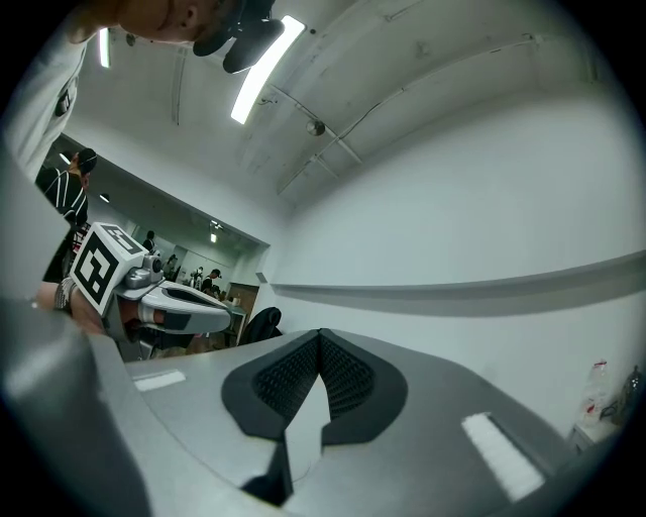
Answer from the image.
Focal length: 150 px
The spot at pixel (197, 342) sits 2.12 metres from the camera.
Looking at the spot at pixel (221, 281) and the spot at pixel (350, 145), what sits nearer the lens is the spot at pixel (350, 145).
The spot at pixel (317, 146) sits 1.91 metres from the camera.
